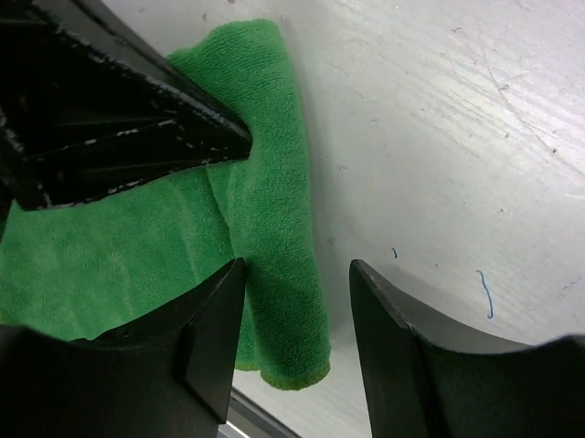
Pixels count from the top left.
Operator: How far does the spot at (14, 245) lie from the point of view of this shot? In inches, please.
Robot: It's 8.4 in away.
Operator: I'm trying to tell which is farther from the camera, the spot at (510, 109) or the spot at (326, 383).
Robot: That would be the spot at (326, 383).
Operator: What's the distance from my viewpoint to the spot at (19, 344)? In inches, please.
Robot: The depth is 1.4 in.
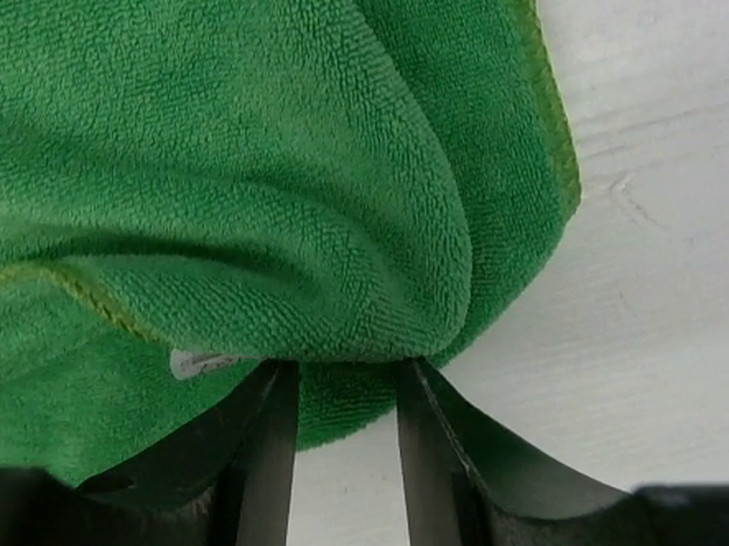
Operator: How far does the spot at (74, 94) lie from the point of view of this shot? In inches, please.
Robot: It's 4.9 in away.
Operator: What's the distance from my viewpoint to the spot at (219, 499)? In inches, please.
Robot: The depth is 2.6 in.
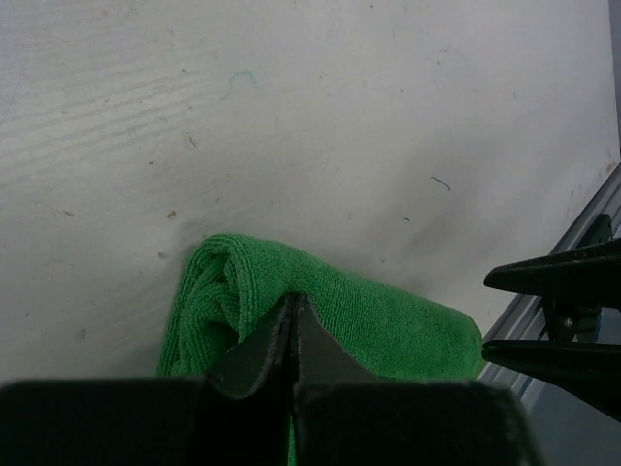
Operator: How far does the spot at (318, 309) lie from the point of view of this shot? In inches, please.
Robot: It's 5.7 in away.
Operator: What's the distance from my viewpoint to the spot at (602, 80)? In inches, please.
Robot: The depth is 18.4 in.
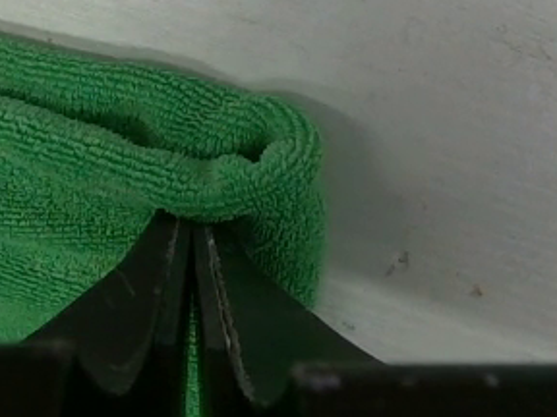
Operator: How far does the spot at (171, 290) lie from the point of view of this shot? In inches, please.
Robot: It's 3.9 in away.
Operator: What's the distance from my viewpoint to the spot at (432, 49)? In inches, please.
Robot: The depth is 4.9 in.
